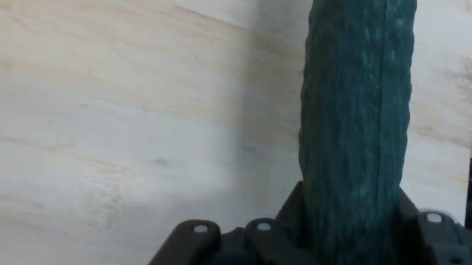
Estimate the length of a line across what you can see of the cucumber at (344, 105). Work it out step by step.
Actual span ~ 3.4 cm
Edge pixels: (302, 102), (409, 111)
Apparent span = sqrt((409 - 302)**2 + (111 - 102)**2) = 107 px
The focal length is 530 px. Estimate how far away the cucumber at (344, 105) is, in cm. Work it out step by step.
Distance from the camera = focal length * actual span / apparent span = 530 * 3.4 / 107 = 16.8 cm
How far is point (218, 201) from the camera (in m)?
0.213
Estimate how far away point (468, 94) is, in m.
0.268
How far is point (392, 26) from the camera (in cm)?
16.6
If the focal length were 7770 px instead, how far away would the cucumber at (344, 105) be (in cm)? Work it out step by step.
Distance from the camera = focal length * actual span / apparent span = 7770 * 3.4 / 107 = 246.9 cm
